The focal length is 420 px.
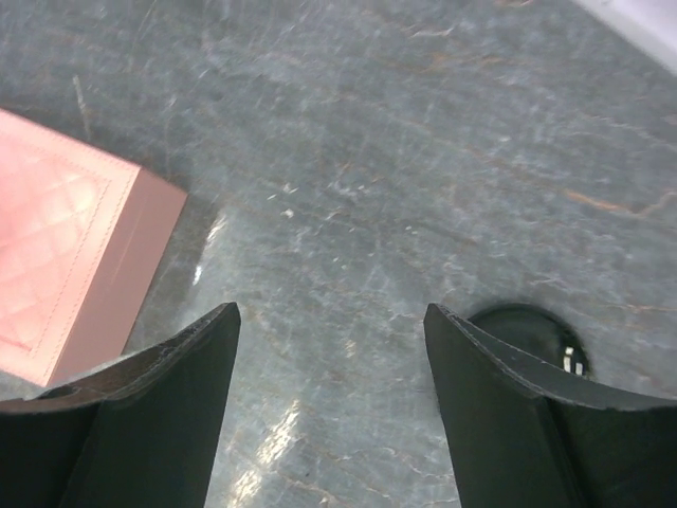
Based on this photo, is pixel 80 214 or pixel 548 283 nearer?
pixel 80 214

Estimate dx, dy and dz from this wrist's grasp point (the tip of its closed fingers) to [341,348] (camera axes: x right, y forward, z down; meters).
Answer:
(0.006, 0.251, 0.070)

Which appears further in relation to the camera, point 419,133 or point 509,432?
point 419,133

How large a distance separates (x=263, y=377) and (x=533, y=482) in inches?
13.83

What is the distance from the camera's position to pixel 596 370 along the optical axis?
40.2 centimetres

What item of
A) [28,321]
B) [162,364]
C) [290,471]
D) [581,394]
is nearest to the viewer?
[581,394]

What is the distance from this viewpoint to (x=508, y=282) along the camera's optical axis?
40.5cm

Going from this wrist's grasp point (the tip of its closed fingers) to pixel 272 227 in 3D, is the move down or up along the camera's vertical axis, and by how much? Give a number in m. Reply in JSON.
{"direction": "up", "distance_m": 0.048}

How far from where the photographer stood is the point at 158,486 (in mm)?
84

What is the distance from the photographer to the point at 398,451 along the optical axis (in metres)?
0.40

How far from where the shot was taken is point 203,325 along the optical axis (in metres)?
0.12

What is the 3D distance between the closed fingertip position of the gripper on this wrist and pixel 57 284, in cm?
24.6

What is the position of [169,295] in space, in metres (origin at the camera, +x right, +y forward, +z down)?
(-0.162, 0.400, 0.039)

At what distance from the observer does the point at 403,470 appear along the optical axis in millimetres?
396

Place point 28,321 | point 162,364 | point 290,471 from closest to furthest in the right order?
point 162,364 < point 28,321 < point 290,471

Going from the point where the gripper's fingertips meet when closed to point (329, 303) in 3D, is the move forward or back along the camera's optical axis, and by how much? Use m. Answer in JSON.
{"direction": "forward", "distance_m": 0.253}

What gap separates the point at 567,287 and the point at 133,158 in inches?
17.57

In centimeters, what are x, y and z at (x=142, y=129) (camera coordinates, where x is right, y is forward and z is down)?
(-19.2, 40.7, -12.4)

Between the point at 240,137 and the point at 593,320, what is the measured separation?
0.39 metres

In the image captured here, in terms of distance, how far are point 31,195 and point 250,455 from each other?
0.952 ft

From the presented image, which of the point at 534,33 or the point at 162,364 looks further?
the point at 534,33

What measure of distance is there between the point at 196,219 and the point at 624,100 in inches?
17.57

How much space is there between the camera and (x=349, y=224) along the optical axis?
1.330 ft

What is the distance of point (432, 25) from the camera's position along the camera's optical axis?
0.41 meters

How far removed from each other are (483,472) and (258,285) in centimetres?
32.7

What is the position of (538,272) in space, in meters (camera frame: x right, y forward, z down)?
(0.199, 0.406, 0.017)

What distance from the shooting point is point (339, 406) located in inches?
15.66
